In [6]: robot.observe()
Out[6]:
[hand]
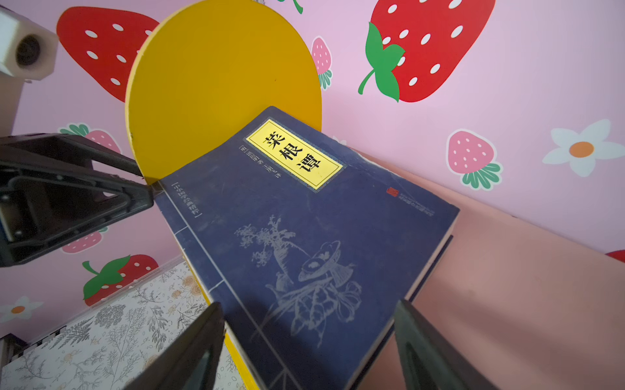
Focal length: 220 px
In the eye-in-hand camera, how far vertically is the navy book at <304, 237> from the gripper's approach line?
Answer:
0.9 centimetres up
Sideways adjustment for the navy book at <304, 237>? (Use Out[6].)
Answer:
0.1 centimetres to the left
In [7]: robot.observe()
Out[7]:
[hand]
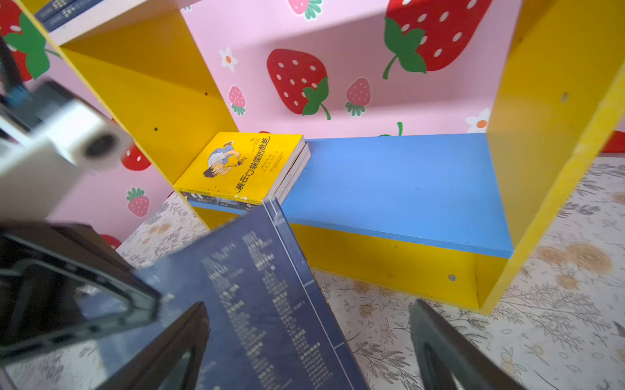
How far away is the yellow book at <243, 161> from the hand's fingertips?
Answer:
~32.6 centimetres
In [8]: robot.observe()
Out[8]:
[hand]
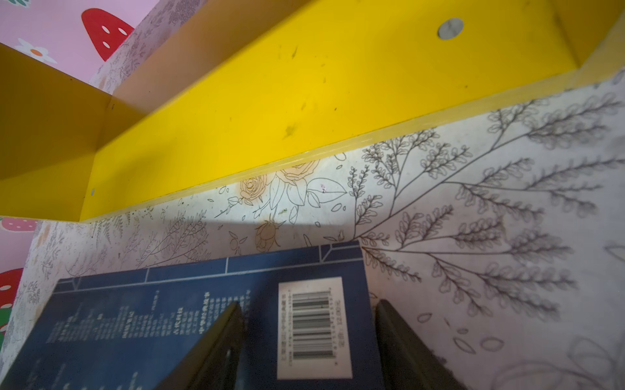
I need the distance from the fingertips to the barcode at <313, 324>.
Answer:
~0.5 centimetres
